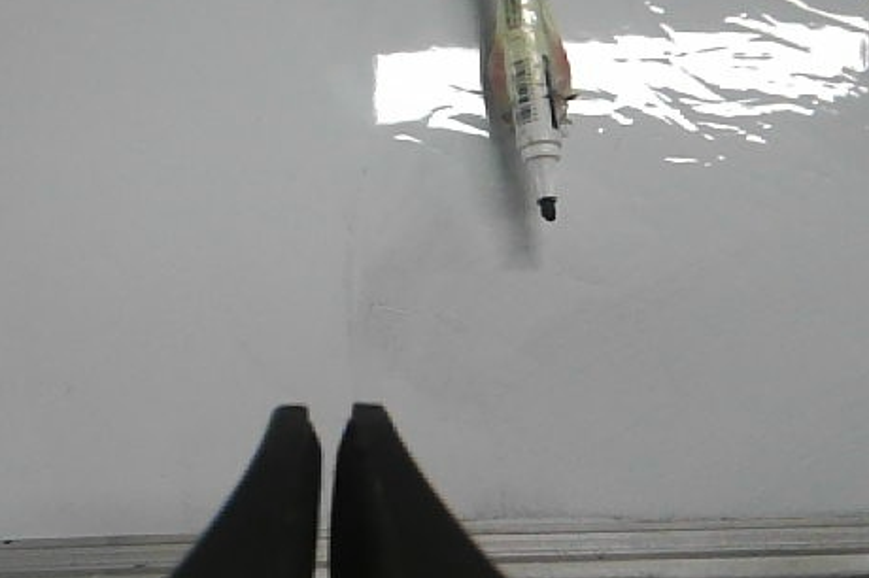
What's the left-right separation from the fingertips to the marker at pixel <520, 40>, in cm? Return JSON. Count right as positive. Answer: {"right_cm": 7.0}
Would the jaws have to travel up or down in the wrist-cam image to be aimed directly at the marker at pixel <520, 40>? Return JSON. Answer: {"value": "up"}
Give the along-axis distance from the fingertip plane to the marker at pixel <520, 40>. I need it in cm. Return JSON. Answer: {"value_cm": 22.3}
